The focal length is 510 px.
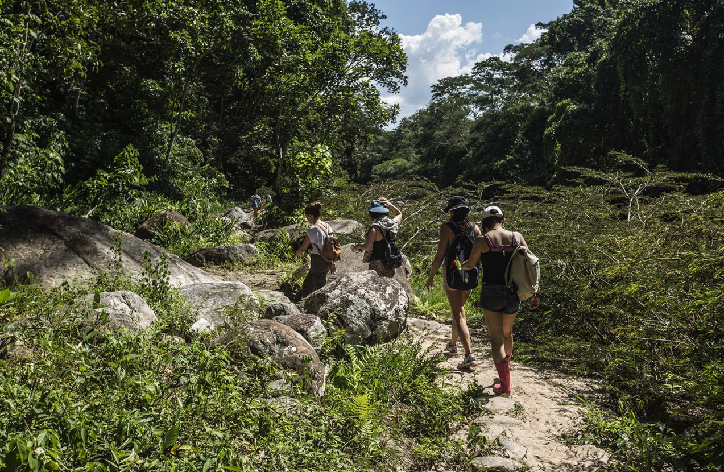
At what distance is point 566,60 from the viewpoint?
101ft

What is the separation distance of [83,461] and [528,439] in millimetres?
3029

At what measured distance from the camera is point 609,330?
547 centimetres

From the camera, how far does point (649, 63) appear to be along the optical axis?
1611 cm

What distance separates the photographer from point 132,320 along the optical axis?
4.25 m

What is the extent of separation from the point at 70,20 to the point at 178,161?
30.9ft

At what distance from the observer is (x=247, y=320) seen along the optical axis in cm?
488

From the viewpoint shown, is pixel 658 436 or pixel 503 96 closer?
pixel 658 436

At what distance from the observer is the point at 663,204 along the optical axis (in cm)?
713

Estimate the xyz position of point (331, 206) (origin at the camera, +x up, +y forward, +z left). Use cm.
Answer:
(81, 1398, 84)

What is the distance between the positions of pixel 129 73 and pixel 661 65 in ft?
53.3

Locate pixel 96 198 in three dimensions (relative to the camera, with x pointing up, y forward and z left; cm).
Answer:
(87, 1186, 618)

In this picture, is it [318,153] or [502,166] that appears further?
[502,166]

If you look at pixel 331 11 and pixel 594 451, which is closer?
pixel 594 451

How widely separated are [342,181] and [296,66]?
12.4 ft

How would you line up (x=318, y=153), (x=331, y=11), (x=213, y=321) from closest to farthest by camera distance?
(x=213, y=321) → (x=318, y=153) → (x=331, y=11)

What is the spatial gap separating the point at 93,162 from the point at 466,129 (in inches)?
1322

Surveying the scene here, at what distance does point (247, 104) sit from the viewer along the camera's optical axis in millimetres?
26172

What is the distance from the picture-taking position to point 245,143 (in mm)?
21688

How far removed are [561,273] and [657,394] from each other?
254 centimetres

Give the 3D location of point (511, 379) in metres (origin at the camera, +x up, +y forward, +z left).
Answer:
(-1.48, 5.26, -1.54)

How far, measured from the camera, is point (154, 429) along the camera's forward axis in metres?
2.65

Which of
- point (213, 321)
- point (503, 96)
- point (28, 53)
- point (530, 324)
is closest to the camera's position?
point (213, 321)
